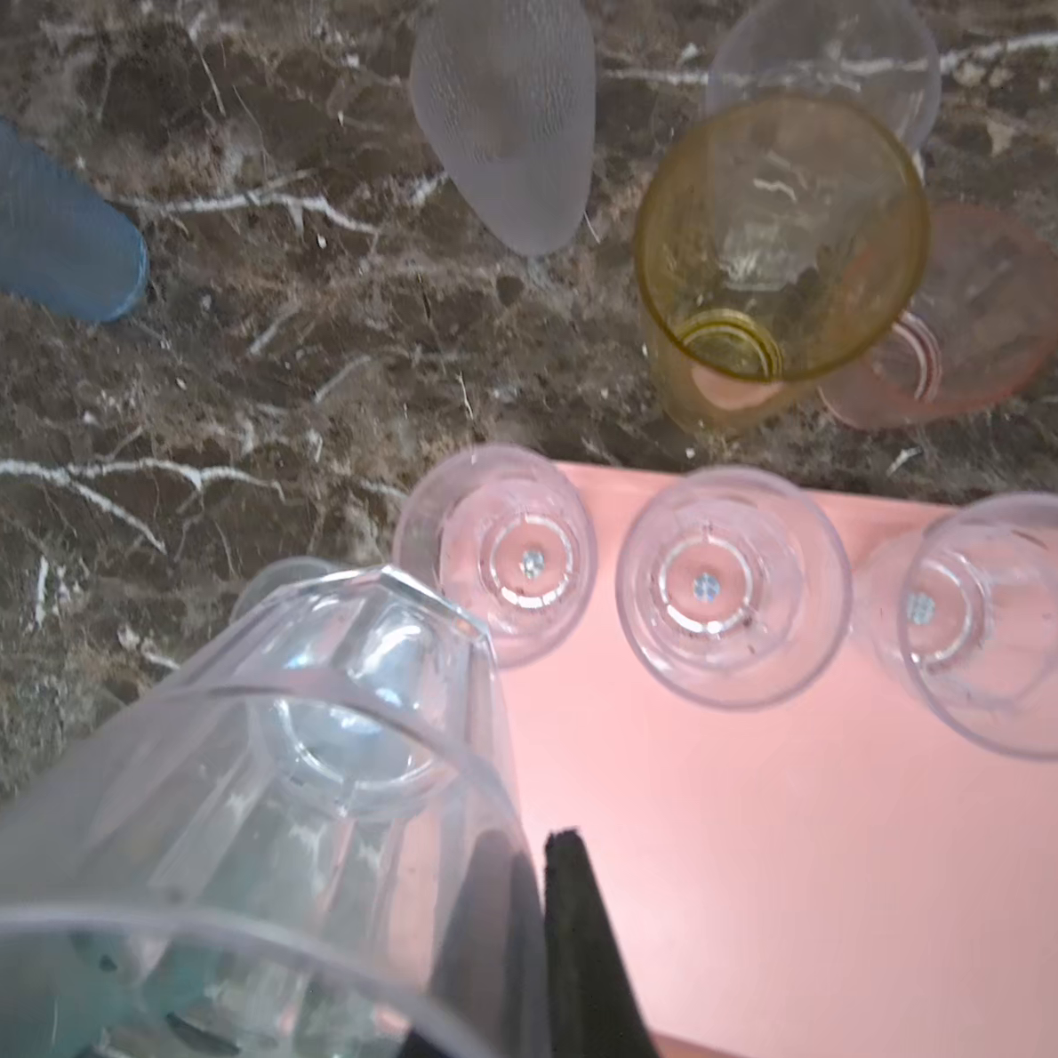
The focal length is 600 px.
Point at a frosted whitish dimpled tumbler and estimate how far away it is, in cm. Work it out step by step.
Location: (533, 50)
Endpoints: (420, 128), (594, 128)
Size in pixels = 594 − 420 = 174 px
Physical size ≈ 7.4 cm
Distance = focal length × physical size ÷ size in pixels = 600 × 7.4 ÷ 174 = 25.5 cm
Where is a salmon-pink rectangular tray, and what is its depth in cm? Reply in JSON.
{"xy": [882, 894], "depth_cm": 28.5}
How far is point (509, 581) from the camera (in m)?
0.323
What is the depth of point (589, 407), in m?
0.328
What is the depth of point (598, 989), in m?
0.064
